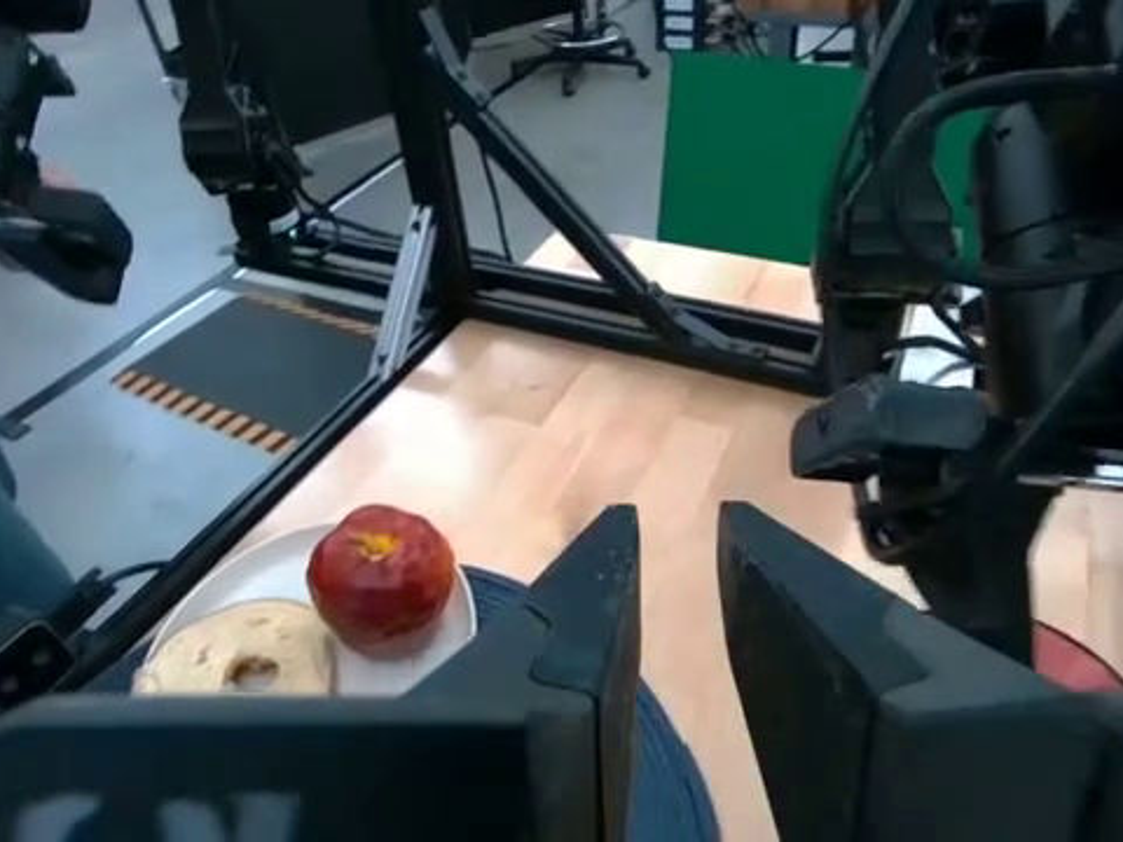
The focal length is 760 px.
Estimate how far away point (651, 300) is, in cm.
63.5
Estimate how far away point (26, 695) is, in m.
0.413
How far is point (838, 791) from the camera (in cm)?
6.7
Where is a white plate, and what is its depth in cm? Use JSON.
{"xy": [263, 574], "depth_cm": 47.9}
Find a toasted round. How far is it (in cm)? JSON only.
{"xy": [258, 646], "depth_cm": 42.5}
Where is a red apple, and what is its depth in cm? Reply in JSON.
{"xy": [382, 560], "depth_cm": 38.5}
